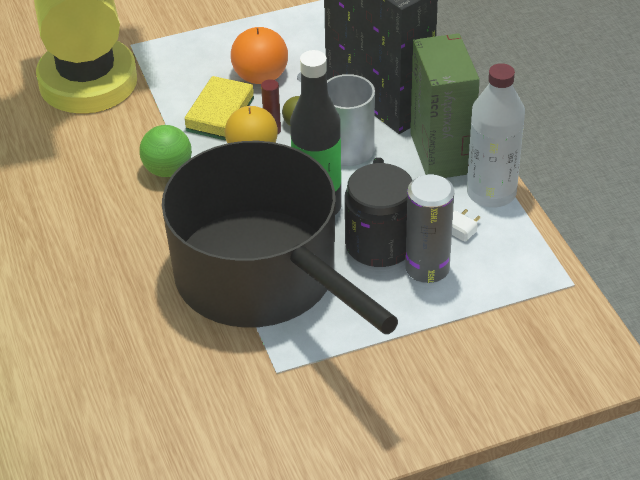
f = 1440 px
Question: Depth check: is the point at (460, 27) in front of the jar at pixel (377, 214) from the camera's point of view?
Answer: No

Question: How far from the sponge at pixel (217, 106) is the bottle at pixel (496, 140)?
Answer: 0.40 metres

Question: What's the depth to the bottle at pixel (496, 140)?
Answer: 1.72 metres

Question: which one closer to camera, the point at (525, 145) or the sponge at pixel (217, 106)?
Answer: The sponge at pixel (217, 106)

Question: Depth reading at the can at pixel (429, 228)?
Answer: 1.64 metres

Question: camera to the point at (291, 90) distance pls
Answer: 1.97 metres

